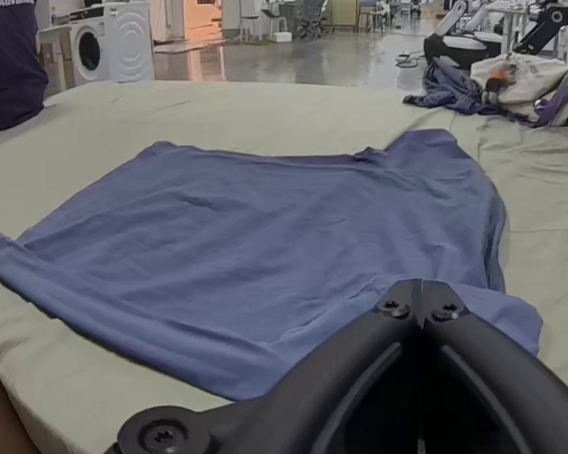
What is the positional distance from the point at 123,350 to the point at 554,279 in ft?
1.396

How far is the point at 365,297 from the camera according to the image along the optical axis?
351 mm

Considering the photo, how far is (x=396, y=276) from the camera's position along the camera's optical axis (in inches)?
14.68

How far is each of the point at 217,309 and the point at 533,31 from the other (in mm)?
2710

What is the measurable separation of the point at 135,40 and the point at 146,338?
3437mm

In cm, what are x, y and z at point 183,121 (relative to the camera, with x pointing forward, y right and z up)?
(92.6, -26.6, 24.8)

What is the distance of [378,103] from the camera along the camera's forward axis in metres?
0.944

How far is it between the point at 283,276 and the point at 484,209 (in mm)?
254

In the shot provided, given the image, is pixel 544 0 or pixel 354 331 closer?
pixel 354 331

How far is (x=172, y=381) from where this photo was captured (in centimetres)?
30.4

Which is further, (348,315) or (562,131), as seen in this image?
(562,131)

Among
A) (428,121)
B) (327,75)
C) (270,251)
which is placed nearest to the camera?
(270,251)

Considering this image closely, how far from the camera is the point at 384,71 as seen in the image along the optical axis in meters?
3.725

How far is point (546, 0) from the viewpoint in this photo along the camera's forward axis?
174.6 centimetres

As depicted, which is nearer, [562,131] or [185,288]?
[185,288]

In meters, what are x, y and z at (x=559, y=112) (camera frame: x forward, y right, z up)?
(0.654, 0.618, 0.242)

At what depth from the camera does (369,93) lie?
1.045 metres

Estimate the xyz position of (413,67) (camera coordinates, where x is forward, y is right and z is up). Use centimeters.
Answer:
(380.1, 142.1, 181.4)

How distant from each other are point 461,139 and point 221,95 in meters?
0.762

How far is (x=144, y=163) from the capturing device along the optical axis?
0.697 meters

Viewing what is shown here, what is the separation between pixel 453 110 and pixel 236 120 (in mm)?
552

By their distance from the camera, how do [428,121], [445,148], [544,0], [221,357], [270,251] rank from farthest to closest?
[544,0] → [428,121] → [445,148] → [270,251] → [221,357]

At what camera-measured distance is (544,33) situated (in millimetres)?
1832
